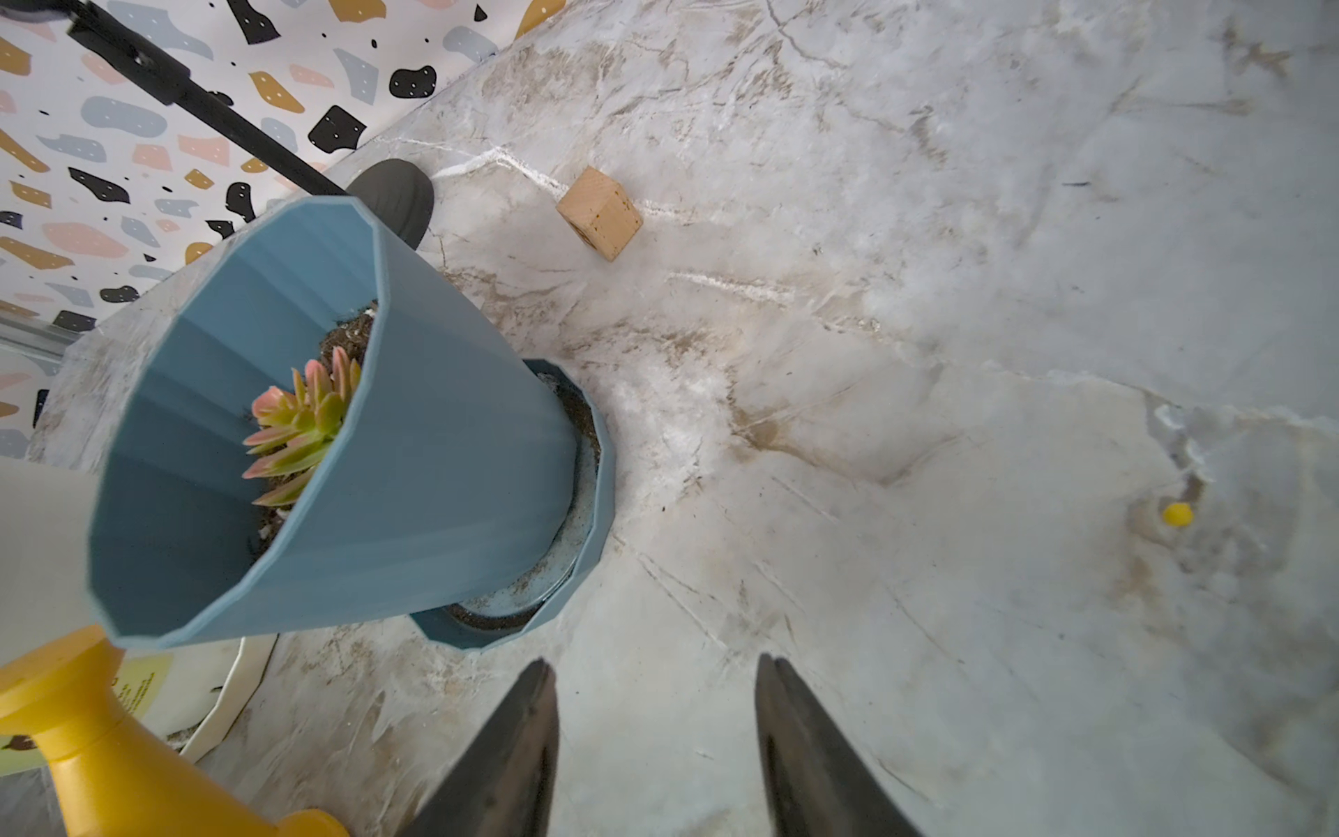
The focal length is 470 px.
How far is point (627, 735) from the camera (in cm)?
18.7
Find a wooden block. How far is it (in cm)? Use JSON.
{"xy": [597, 207], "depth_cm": 24.7}
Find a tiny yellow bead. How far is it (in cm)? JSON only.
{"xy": [1178, 515], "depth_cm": 14.3}
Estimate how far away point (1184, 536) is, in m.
0.142
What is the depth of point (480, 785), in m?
0.064
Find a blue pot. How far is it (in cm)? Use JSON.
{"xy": [429, 510], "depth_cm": 14.2}
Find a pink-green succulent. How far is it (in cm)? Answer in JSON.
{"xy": [300, 416], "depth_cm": 16.3}
